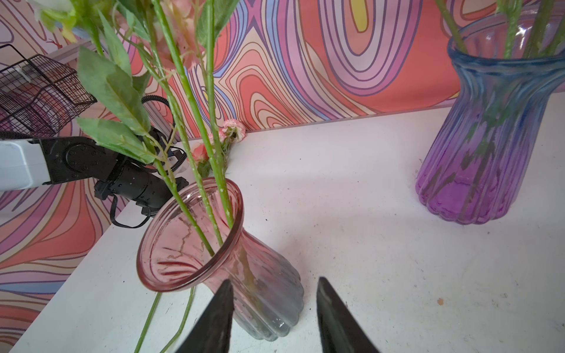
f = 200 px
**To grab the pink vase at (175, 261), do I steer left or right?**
It's left for the pink vase at (175, 261).

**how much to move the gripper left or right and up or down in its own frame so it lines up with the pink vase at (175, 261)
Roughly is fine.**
You'd move 0.08 metres to the left and 0.05 metres down.

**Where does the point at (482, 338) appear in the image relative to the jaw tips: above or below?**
The point at (482, 338) appears below the jaw tips in the image.

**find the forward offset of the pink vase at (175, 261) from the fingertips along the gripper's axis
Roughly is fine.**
0.06 metres in the pointing direction.

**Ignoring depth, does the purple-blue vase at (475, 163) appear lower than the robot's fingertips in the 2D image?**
No.

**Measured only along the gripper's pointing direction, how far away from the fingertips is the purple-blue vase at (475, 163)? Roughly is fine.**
I'd say 0.15 metres.

